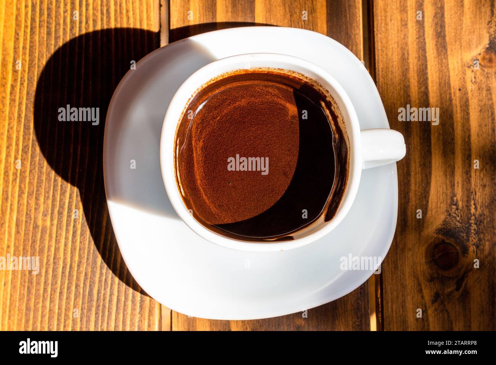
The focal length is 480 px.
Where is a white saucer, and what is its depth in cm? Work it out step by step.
Pixel: (211, 263)
Endpoints: (137, 64), (324, 303)
Apparent span = √((324 - 137)² + (303 - 64)²) = 303 px
Actual span ≈ 15.4 cm
Depth = focal length · actual span / apparent span = 480 · 15.4 / 303 = 24.4 cm
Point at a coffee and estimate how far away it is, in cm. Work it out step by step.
Pixel: (261, 155)
Endpoints: (174, 156), (348, 152)
Apparent span = √((348 - 174)² + (156 - 152)²) = 174 px
Actual span ≈ 8.6 cm
Depth = focal length · actual span / apparent span = 480 · 8.6 / 174 = 23.7 cm
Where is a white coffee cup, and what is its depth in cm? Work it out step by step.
Pixel: (358, 144)
Endpoints: (162, 138), (404, 150)
Apparent span = √((404 - 162)² + (150 - 138)²) = 242 px
Actual span ≈ 10.5 cm
Depth = focal length · actual span / apparent span = 480 · 10.5 / 242 = 20.8 cm
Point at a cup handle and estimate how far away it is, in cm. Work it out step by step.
Pixel: (381, 147)
Endpoints: (361, 151), (404, 142)
Apparent span = √((404 - 361)² + (151 - 142)²) = 44 px
Actual span ≈ 1.9 cm
Depth = focal length · actual span / apparent span = 480 · 1.9 / 44 = 20.7 cm
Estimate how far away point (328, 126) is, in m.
0.24
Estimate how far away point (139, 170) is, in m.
0.24
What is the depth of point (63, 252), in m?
0.26
